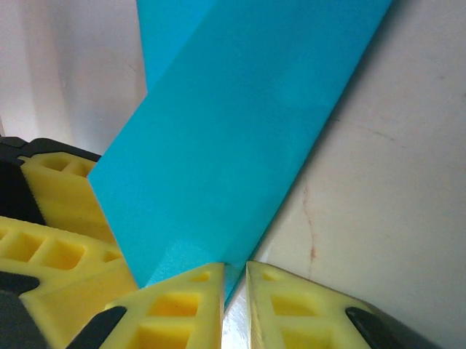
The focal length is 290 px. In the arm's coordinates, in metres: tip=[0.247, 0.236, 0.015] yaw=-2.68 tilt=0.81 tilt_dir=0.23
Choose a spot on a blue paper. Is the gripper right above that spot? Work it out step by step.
Blue paper: at (191, 183)
Going straight down, the gripper lands at: (235, 276)
Error right in the picture ≈ -0.009 m
Error up in the picture ≈ 0.033 m
Picture right, in the arm's axes = (cos(yaw), sin(yaw)) = (cos(-2.68), sin(-2.68)) = (-0.895, -0.445)
Picture up, in the arm's axes = (-sin(yaw), cos(yaw)) = (0.445, -0.895)
Move = error right × picture right + error up × picture up = -0.009 × (-0.895, -0.445) + 0.033 × (0.445, -0.895) = (0.023, -0.026) m
New position = tip + move = (0.247, 0.236) + (0.023, -0.026) = (0.270, 0.210) m
Distance to move = √(0.023² + (-0.026)²) = 0.035 m
Lined up (within 0.02 m)? 0.035 ≥ 0.02, so no
